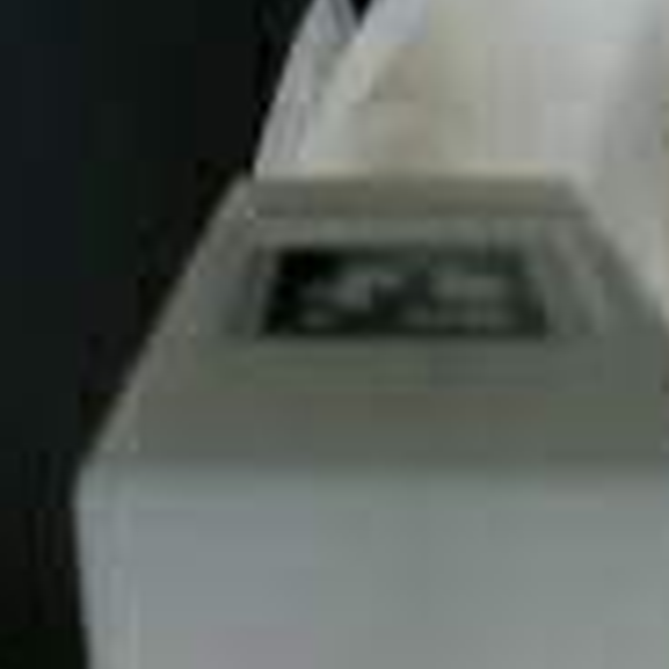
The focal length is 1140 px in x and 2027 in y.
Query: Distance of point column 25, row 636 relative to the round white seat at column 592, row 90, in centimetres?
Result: roughly 9.7 centimetres
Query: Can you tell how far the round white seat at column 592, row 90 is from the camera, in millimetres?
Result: roughly 134 millimetres
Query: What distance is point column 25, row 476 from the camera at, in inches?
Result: roughly 6.7 inches
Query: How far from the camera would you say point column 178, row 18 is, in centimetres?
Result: roughly 15.9 centimetres
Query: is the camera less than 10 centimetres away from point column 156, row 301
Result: no
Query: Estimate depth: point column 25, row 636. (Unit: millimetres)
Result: roughly 176 millimetres
